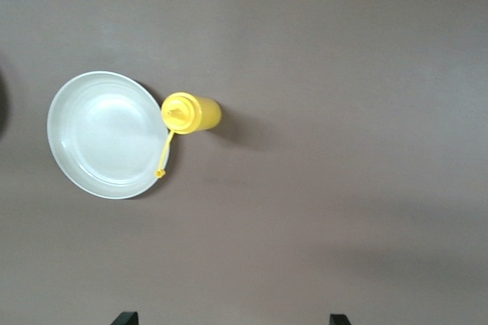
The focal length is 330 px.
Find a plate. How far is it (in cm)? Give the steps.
Position in the image: (107, 132)
Opposite edges: (90, 193), (120, 75)
Apparent span = √((120 − 90)² + (193 − 75)²) = 122 px
True span ≈ 19.6 cm
Depth = focal length × true span ÷ apparent span = 330 × 19.6 ÷ 122 = 53.0 cm
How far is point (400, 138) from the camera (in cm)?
49.2
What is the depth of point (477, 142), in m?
0.483
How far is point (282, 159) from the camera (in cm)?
51.5
